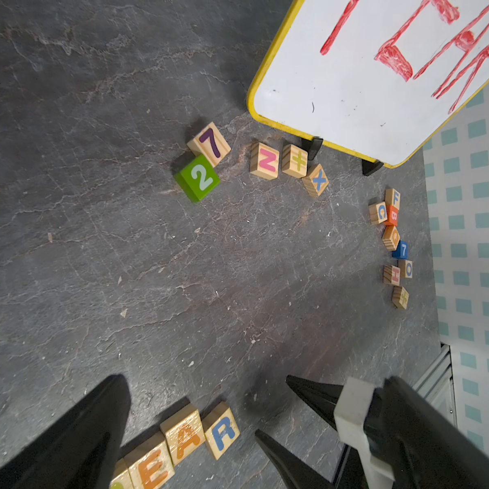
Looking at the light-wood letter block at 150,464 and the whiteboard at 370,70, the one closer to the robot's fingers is the light-wood letter block.
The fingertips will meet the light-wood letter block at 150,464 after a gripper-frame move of 7.9 cm left, 15.2 cm down and 5.1 cm forward.
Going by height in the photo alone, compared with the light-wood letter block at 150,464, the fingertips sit higher.
